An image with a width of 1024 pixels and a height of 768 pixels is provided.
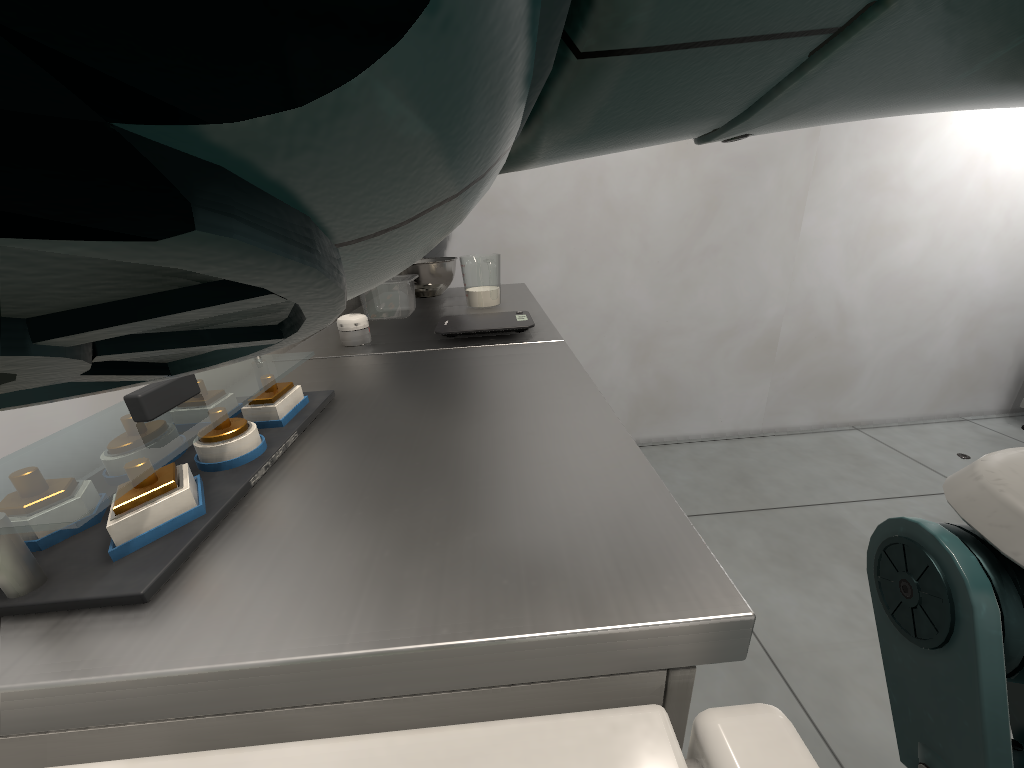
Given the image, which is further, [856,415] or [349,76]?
[856,415]

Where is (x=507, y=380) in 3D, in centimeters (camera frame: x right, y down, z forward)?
(-0.7, -0.5, 59.9)

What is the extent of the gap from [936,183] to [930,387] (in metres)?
1.010

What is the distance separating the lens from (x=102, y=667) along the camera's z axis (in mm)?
221

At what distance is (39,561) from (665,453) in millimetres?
2015

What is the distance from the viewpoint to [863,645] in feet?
3.440

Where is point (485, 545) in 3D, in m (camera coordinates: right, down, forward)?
(-0.019, 0.119, 0.289)

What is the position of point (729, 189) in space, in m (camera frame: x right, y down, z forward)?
(0.901, -0.806, 1.633)

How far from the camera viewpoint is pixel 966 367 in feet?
6.588

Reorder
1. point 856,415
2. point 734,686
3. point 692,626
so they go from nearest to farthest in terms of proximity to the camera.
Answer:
1. point 692,626
2. point 734,686
3. point 856,415

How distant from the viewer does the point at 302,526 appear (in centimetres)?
32.0

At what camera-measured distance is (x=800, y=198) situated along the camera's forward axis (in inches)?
65.46

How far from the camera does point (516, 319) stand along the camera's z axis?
0.908 metres

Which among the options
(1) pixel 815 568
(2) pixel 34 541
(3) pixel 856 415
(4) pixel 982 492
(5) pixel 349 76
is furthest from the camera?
(3) pixel 856 415

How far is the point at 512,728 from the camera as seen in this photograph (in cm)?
20.0

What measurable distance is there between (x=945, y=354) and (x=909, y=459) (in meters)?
0.634

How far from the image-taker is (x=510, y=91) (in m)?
0.022

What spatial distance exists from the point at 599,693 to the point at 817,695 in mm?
1125

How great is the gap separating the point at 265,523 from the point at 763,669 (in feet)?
4.097

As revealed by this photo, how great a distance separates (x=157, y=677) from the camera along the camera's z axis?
8.51 inches

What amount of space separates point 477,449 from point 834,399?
234.3cm

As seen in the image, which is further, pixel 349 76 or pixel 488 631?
pixel 488 631
